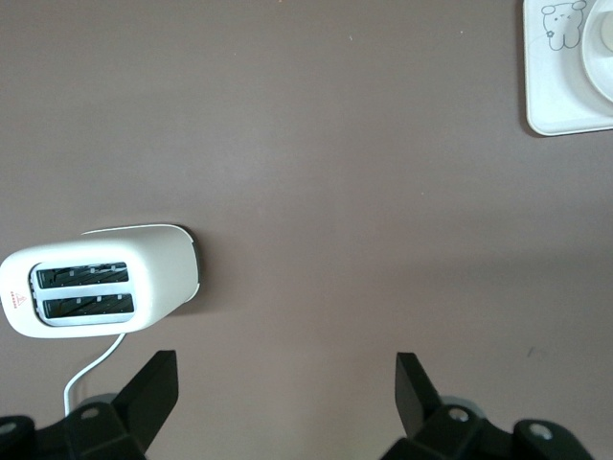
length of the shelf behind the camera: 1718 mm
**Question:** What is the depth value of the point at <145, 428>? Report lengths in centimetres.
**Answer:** 13

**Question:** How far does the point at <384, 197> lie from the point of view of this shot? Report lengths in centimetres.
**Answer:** 59

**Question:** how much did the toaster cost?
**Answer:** can't tell from the photo

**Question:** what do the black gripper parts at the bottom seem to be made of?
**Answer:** probably black plastic or metal

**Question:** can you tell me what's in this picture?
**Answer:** a white two-slot toaster with a cord sits on a plain brownish-grey surface, with part of a white tray with an animal drawing in the top right corner and black gripper parts along the bottom edge.

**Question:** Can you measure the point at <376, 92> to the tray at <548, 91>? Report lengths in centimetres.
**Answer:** 25

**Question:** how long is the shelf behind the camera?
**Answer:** the shelf behind the camera is 1718 mm long.

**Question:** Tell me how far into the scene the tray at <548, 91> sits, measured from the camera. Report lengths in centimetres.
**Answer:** 55

